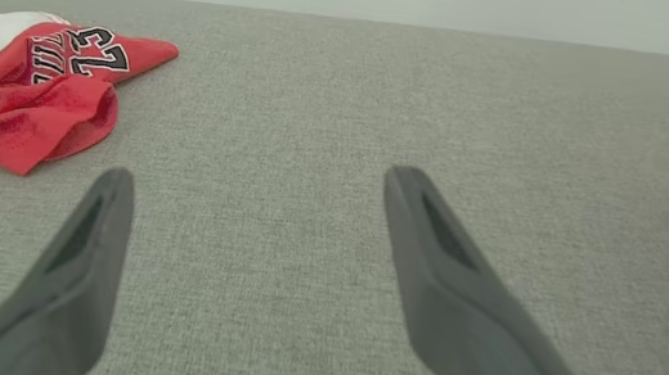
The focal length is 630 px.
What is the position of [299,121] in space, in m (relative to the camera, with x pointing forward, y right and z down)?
(0.311, -0.018, -0.033)

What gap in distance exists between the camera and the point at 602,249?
0.862 ft

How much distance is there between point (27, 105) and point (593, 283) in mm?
246

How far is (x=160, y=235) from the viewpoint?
0.239 meters

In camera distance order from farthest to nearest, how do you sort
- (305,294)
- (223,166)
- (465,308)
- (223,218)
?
(223,166) > (223,218) > (305,294) > (465,308)

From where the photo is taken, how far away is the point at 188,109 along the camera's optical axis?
1.015 ft

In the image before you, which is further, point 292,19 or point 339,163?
point 292,19

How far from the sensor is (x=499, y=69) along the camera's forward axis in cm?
39.7

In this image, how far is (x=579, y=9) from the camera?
0.621m

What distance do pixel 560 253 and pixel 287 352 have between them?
4.68 inches

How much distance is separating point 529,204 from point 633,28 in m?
0.438

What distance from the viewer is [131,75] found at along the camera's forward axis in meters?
0.328

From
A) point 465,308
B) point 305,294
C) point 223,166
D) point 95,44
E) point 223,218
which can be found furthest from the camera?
point 95,44

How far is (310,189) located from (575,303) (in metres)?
0.110

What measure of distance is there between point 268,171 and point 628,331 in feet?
0.493

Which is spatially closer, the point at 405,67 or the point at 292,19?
the point at 405,67

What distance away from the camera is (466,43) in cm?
43.8

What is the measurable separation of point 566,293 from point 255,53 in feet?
0.738

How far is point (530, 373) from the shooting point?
0.074 metres

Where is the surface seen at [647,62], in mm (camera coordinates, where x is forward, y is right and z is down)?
(439, 207, -84)

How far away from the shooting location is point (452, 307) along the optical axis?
0.083 metres

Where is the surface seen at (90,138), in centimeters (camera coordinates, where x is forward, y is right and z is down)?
(27.7, -11.3, -2.3)

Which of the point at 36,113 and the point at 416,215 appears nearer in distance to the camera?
the point at 416,215
